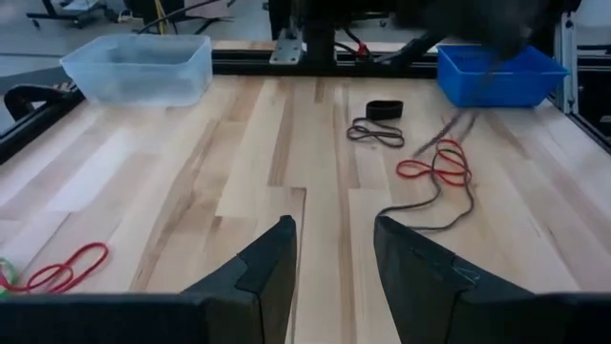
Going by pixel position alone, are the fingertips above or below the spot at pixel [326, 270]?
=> Above.
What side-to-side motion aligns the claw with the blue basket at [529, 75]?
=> 28.9 cm right.
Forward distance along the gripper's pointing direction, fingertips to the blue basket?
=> 34.1 cm.
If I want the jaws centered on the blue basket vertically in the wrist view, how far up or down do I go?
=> 4.0 cm up.
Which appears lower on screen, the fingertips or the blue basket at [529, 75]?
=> The fingertips.
